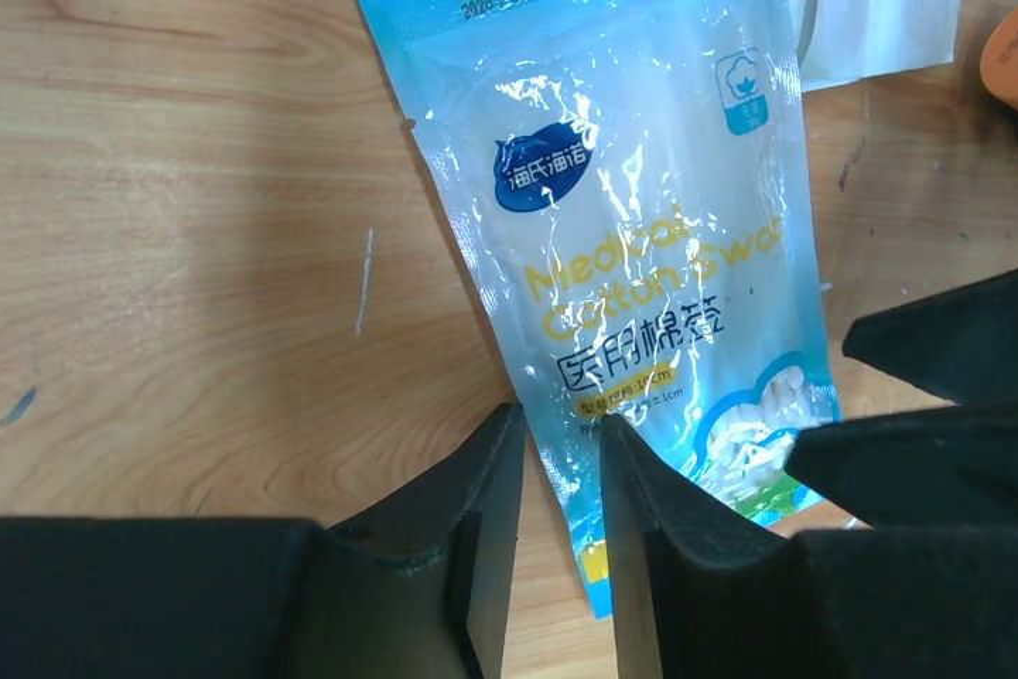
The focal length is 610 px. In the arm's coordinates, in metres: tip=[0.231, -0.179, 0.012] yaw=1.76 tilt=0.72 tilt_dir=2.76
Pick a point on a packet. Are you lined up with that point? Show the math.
Packet: at (605, 112)
Where the gripper would land, going straight down: (557, 421)
Error right in the image ≈ 0.007 m
Error up in the image ≈ 0.071 m
Image right, in the arm's axes = (cos(yaw), sin(yaw)) = (cos(1.76), sin(1.76)) = (-0.188, 0.982)
Image up, in the arm's axes = (-sin(yaw), cos(yaw)) = (-0.982, -0.188)
Move = error right × image right + error up × image up = 0.007 × (-0.188, 0.982) + 0.071 × (-0.982, -0.188) = (-0.071, -0.006) m
New position = tip + move = (0.231, -0.179) + (-0.071, -0.006) = (0.160, -0.185) m
Length of the move = √((-0.071)² + (-0.006)²) = 0.071 m
Lined up (within 0.02 m)? 0.071 ≥ 0.02, so no
